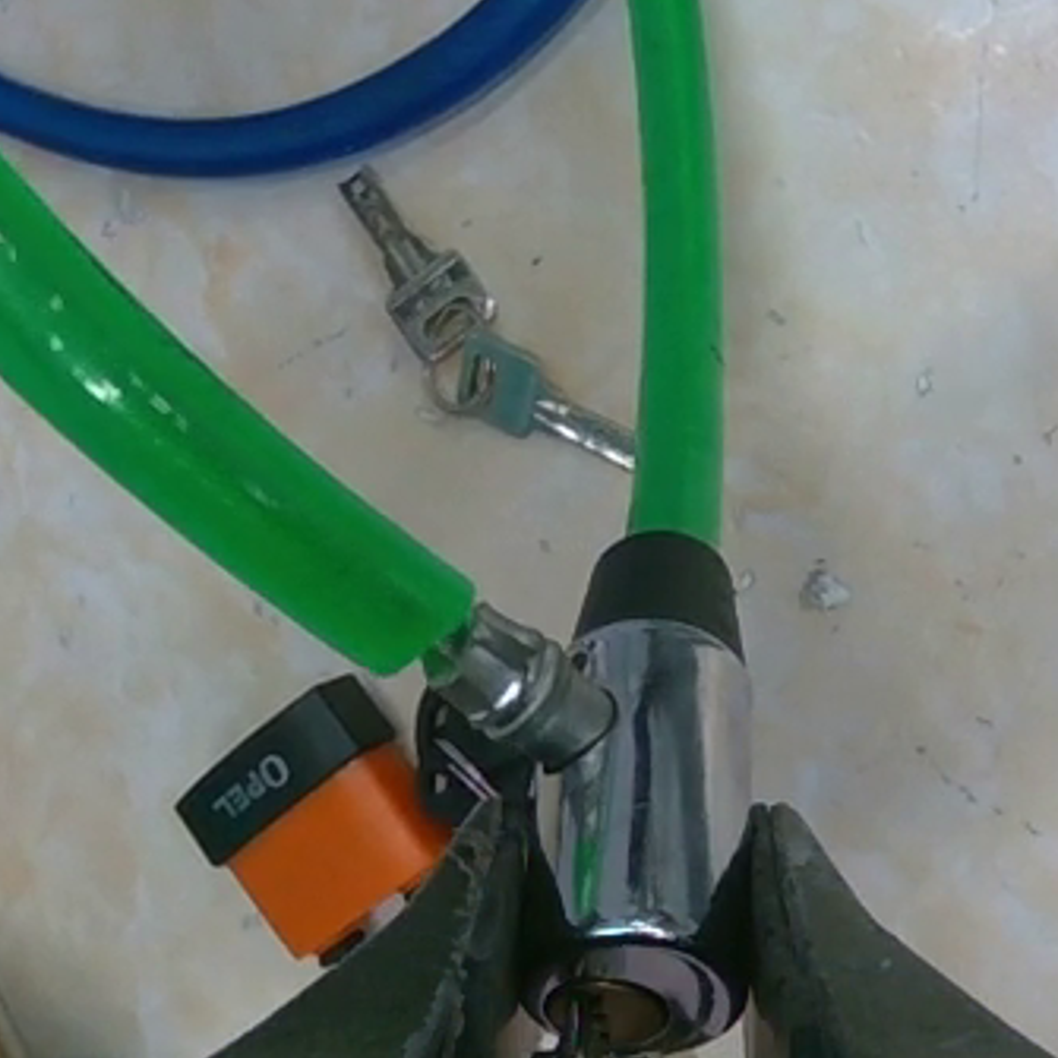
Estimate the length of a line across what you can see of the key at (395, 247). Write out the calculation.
True size ≈ 3.9 cm
Edge pixels: (346, 182), (464, 339)
Size in the image = √((464 − 346)² + (339 − 182)²) = 196 px
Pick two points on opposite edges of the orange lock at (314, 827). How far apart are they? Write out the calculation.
True size ≈ 4.3 cm
Edge pixels: (244, 890), (400, 751)
Size in the image = √((400 − 244)² + (890 − 751)²) = 209 px
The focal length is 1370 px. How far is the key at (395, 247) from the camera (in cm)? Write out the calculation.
Distance from the camera = focal length × true size / size in the image = 1370 × 3.9 / 196 = 27.3 cm
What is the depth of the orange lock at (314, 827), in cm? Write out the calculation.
Distance from the camera = focal length × true size / size in the image = 1370 × 4.3 / 209 = 28.2 cm
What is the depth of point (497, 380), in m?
0.253
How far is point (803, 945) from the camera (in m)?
0.102
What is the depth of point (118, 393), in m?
0.105
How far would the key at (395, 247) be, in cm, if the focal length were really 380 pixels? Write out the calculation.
Distance from the camera = focal length × true size / size in the image = 380 × 3.9 / 196 = 7.6 cm
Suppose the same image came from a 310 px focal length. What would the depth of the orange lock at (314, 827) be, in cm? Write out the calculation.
Distance from the camera = focal length × true size / size in the image = 310 × 4.3 / 209 = 6.4 cm
